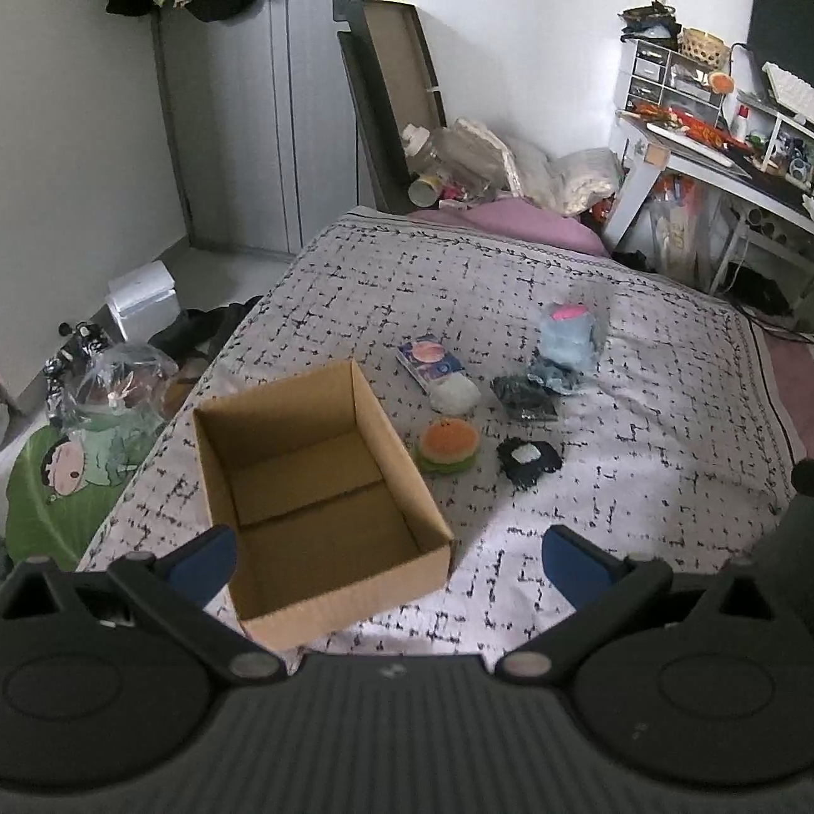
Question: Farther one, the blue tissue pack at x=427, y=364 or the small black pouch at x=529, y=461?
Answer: My answer is the blue tissue pack.

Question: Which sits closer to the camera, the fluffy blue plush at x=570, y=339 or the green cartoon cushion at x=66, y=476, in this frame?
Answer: Looks like the fluffy blue plush.

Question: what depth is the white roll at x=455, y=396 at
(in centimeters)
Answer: About 48.6 centimeters.

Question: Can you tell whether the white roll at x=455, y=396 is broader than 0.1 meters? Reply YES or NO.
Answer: NO

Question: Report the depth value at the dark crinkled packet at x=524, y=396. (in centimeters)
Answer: 47.2 centimeters from the camera.

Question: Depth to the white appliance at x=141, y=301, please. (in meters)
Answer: 1.180 meters from the camera.

